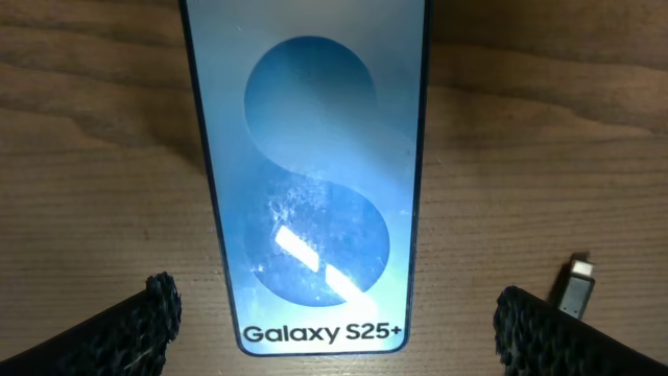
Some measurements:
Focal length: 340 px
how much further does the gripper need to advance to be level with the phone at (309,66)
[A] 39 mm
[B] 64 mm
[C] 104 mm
A

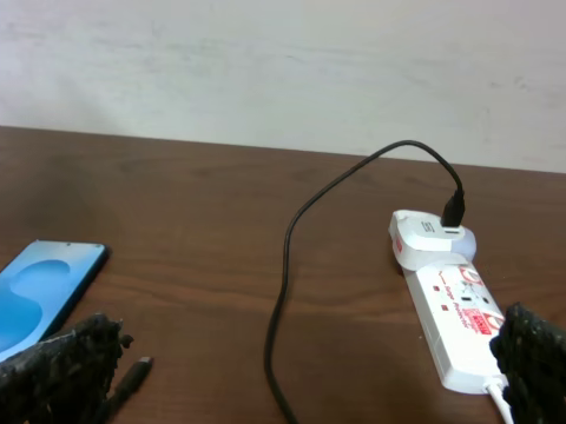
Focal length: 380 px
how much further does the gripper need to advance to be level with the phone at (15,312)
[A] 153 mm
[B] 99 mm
A

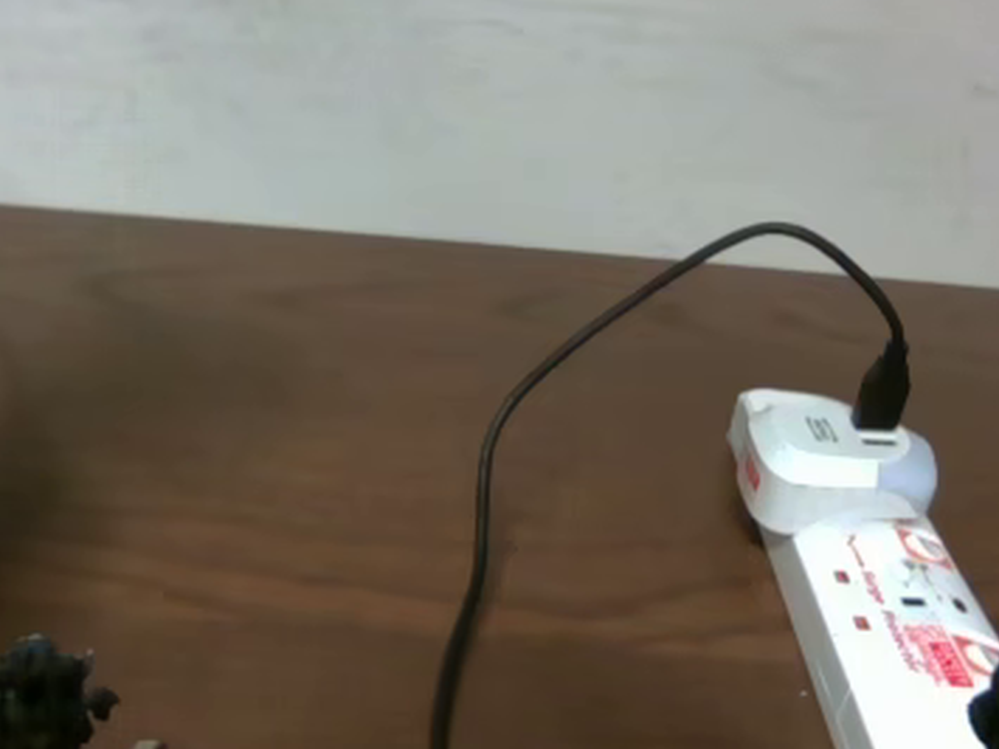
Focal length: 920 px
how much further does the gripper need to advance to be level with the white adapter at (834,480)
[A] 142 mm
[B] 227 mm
B

